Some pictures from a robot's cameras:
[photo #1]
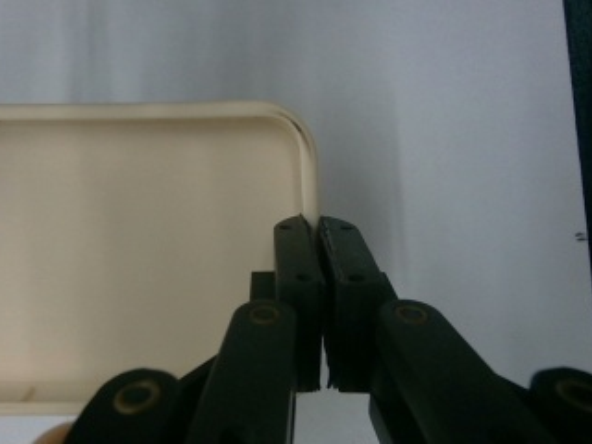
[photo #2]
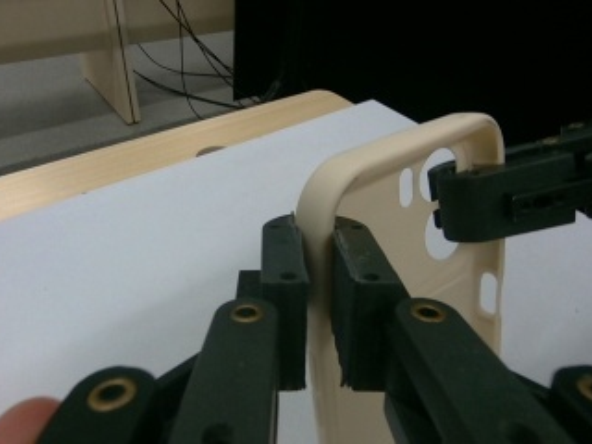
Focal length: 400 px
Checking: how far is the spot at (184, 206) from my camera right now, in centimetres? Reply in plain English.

In camera coordinates, the spot at (184, 206) has a depth of 36.5cm.

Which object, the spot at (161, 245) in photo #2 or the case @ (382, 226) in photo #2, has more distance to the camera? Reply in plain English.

Between the spot at (161, 245) in photo #2 and the case @ (382, 226) in photo #2, the one lying at greater depth is the spot at (161, 245) in photo #2.

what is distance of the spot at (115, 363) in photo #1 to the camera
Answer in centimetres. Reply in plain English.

Relative to the camera, the spot at (115, 363) in photo #1 sits at a depth of 12.9cm.

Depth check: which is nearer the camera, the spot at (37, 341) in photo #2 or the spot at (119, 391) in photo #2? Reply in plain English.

Between the spot at (37, 341) in photo #2 and the spot at (119, 391) in photo #2, the lens is nearest to the spot at (119, 391) in photo #2.

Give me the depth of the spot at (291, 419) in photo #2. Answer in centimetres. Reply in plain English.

The camera depth at the spot at (291, 419) in photo #2 is 23.6cm.

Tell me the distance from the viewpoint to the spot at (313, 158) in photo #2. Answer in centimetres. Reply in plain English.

The distance from the camera to the spot at (313, 158) in photo #2 comes out to 44.9cm.

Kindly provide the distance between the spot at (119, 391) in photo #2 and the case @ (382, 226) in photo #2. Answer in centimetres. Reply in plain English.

The estimated distance from the case @ (382, 226) in photo #2 to the spot at (119, 391) in photo #2 is 10.6cm.

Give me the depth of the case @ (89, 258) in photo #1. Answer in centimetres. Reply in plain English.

The picture puts the case @ (89, 258) in photo #1 at a depth of 12.7cm.

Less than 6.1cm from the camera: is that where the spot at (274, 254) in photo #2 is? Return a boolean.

false

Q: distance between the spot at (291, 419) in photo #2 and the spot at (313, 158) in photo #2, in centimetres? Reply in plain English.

The real-world distance between the spot at (291, 419) in photo #2 and the spot at (313, 158) in photo #2 is approximately 28.4cm.

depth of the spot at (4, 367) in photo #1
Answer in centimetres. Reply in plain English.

The range from the camera to the spot at (4, 367) in photo #1 is 13.2cm.

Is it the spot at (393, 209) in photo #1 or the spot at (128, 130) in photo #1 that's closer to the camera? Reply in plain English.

The nearer to the camera, of the spot at (393, 209) in photo #1 and the spot at (128, 130) in photo #1, is the spot at (128, 130) in photo #1.

